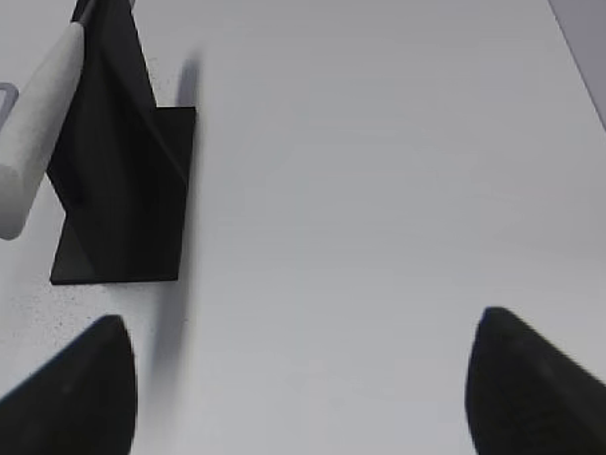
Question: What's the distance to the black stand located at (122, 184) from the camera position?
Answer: The distance from the camera to the black stand located at (122, 184) comes out to 39.0 centimetres.

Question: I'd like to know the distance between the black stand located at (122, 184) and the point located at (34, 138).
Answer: The point located at (34, 138) lies at a distance from the black stand located at (122, 184) of about 11.2 centimetres.

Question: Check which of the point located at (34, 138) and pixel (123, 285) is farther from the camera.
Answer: Comparing pixel (123, 285) and the point located at (34, 138), the more distant object is pixel (123, 285).

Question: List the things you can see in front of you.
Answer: A black stand, a white rounded object, a white surface and two dark gripper fingers.

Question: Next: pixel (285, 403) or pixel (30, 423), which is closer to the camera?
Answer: Comparing pixel (285, 403) with pixel (30, 423), the nearer to the camera is pixel (30, 423).

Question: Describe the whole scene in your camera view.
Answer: A black stand with a flat rectangular base is at the left of a plain white surface, with a long white rounded object beside it at the edge of the view. Two dark, blurry gripper fingers show at the bottom corners. The rest of the surface is mostly empty.

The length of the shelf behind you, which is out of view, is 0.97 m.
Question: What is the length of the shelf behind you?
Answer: The shelf behind me is 0.97 m long.

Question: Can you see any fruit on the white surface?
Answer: No, there isn't any.

